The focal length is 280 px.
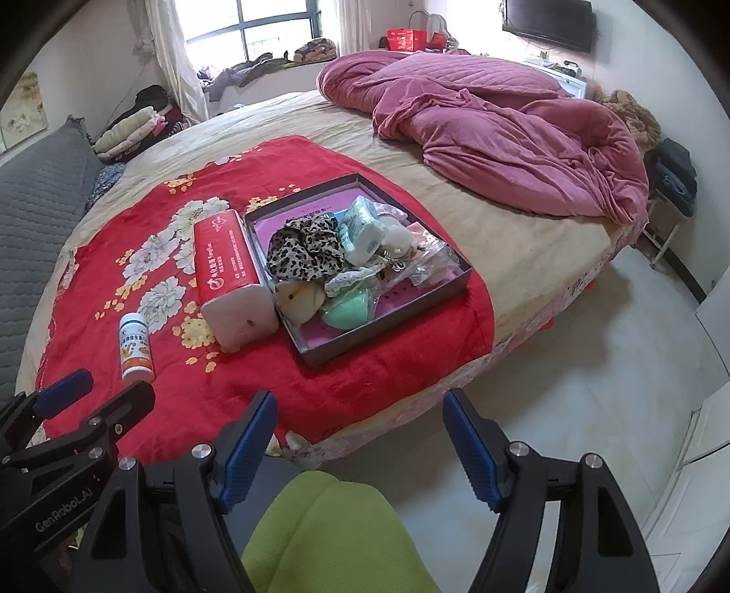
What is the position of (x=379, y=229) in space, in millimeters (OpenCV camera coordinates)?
(17, -88, 266)

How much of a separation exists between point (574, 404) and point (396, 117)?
0.977 meters

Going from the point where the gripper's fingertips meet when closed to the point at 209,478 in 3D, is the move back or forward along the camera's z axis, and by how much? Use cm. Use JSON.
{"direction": "back", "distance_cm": 6.2}

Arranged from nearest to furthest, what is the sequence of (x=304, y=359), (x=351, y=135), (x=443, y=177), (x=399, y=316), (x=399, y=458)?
(x=304, y=359) < (x=399, y=316) < (x=443, y=177) < (x=399, y=458) < (x=351, y=135)

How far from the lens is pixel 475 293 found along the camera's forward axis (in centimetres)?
34.1

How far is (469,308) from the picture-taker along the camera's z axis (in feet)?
1.090

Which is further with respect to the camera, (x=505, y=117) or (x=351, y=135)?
(x=351, y=135)

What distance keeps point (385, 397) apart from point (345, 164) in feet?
1.678

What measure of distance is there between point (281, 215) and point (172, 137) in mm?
1570

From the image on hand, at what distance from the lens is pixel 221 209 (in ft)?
1.675

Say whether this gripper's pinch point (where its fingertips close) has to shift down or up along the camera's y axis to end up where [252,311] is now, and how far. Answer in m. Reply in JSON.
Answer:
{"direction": "up", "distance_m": 0.045}

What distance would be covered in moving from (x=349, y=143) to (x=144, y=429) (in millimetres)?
802

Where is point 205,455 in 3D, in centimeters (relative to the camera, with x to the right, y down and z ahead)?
(-5.1, 4.4, 7.3)

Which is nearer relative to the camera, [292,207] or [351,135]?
[292,207]

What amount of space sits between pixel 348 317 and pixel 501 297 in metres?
0.226

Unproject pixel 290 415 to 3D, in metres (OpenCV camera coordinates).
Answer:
(-0.075, 0.102, 0.276)

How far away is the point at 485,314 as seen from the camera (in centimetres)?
33.4

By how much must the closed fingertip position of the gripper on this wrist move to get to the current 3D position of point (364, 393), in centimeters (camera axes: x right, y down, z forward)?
(0.2, 4.4, 16.8)

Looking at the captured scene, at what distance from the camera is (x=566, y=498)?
2.38 inches

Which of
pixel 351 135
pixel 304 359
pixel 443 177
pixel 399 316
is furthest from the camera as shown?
pixel 351 135

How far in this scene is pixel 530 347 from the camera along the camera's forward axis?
798 millimetres

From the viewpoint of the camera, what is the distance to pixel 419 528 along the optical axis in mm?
548

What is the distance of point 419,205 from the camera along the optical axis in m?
0.430

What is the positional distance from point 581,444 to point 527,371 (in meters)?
0.315

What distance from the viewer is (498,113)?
0.438 meters

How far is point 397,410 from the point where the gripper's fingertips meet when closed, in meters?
0.241

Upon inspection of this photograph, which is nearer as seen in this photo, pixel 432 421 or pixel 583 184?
pixel 583 184
